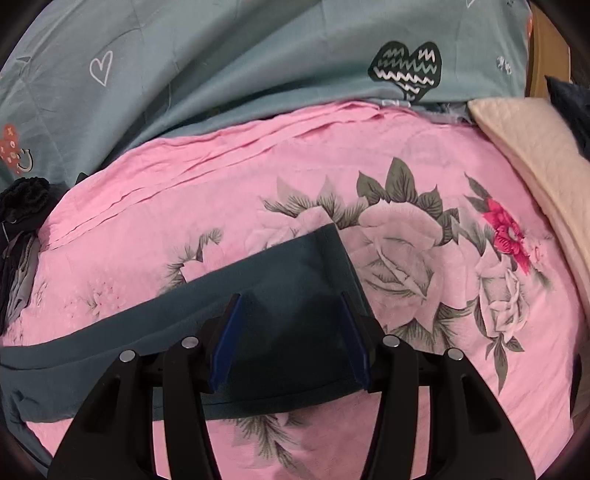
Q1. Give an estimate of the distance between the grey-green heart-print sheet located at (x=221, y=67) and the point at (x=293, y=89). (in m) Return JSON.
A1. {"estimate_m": 0.093}

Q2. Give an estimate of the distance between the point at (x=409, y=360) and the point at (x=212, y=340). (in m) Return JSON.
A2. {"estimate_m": 0.073}

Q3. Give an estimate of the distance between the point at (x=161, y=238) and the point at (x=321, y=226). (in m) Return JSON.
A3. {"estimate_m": 0.133}

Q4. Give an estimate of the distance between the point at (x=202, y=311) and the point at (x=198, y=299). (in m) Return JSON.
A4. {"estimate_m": 0.010}

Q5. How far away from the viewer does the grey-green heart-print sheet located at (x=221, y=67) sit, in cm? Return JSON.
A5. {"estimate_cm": 19.5}

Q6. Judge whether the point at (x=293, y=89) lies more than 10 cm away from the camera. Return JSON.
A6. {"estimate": true}

